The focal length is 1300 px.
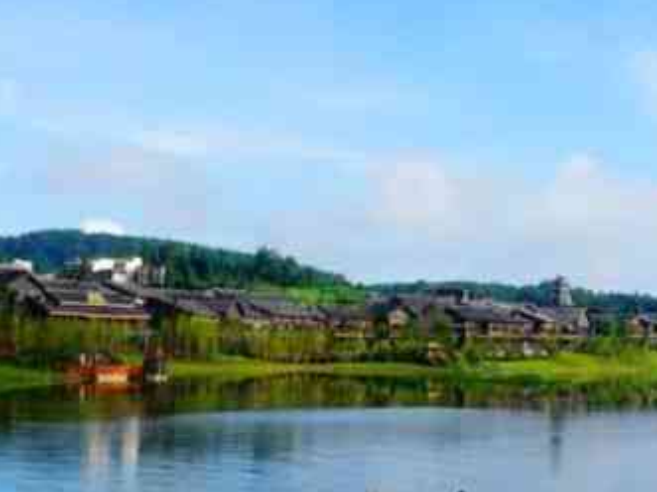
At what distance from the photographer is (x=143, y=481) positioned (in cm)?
5203

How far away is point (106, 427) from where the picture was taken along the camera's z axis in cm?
7380

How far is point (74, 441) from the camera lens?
66.1 meters

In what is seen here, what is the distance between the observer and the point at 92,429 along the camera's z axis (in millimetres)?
72471

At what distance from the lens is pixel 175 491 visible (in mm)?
49427

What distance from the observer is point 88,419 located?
79.0 m

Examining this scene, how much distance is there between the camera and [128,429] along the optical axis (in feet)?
240

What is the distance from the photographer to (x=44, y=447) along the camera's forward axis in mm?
63060

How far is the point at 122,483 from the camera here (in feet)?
168
